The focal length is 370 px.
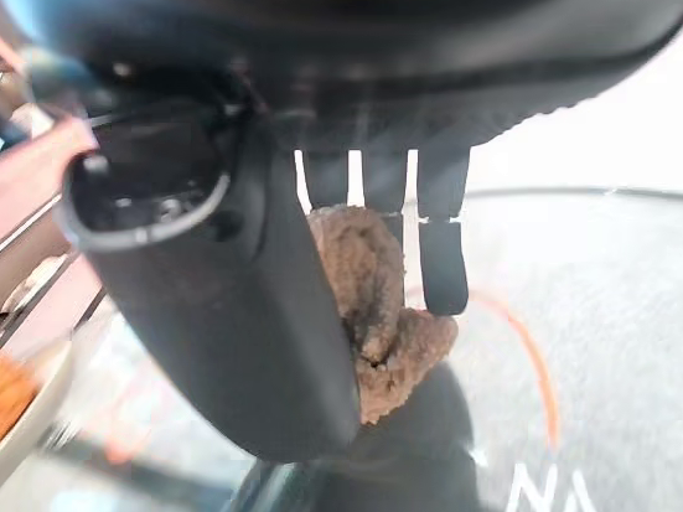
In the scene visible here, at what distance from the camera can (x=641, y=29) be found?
0.152 ft

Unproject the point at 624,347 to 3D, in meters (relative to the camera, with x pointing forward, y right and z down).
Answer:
(0.136, 0.103, 0.034)

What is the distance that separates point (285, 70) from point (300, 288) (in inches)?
1.24

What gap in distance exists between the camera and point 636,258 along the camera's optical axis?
170mm

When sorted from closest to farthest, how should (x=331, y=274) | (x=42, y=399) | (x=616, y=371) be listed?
(x=331, y=274) → (x=616, y=371) → (x=42, y=399)

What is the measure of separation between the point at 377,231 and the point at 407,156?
0.079 ft

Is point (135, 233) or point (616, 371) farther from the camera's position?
point (616, 371)

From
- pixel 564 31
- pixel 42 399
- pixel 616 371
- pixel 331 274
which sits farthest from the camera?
pixel 42 399

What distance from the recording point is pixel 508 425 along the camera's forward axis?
13.2 cm

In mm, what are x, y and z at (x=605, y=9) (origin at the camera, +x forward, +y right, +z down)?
(44, 31, -29)

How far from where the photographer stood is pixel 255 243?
0.051 metres

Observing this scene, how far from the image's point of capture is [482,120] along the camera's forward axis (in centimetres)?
6.5

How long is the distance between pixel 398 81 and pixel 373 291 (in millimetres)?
66

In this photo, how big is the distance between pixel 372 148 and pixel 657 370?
12.7 centimetres

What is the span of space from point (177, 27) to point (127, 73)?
10 millimetres

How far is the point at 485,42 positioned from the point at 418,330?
0.081 metres

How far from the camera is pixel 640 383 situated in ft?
0.408

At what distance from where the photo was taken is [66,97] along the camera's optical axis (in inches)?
1.97

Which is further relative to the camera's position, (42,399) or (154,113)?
(42,399)

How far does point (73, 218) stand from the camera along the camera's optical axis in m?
0.049

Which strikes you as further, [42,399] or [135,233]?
[42,399]

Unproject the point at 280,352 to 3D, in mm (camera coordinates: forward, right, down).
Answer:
(61, -10, 16)

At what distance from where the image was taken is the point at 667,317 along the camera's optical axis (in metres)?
0.139
